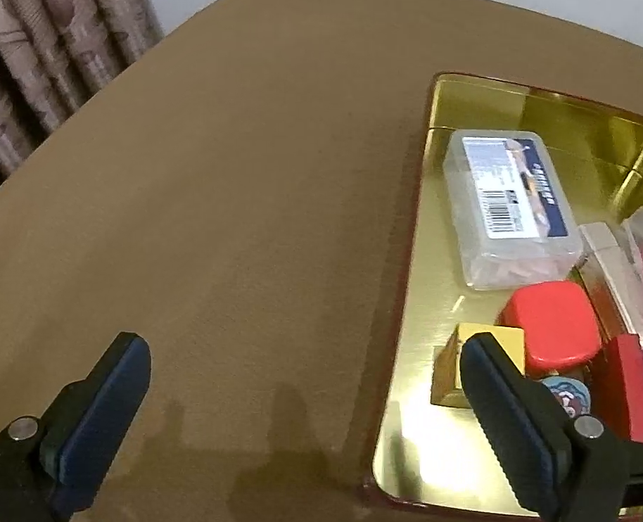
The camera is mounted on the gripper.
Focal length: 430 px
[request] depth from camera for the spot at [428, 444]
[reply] Somewhere near 0.179 m.
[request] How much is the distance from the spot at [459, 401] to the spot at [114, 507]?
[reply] About 0.167 m.
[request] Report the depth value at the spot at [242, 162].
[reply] Its depth is about 0.284 m.
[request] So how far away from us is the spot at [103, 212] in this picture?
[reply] It's roughly 0.269 m from the lens.
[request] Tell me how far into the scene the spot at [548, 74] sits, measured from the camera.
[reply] It's about 0.323 m away.
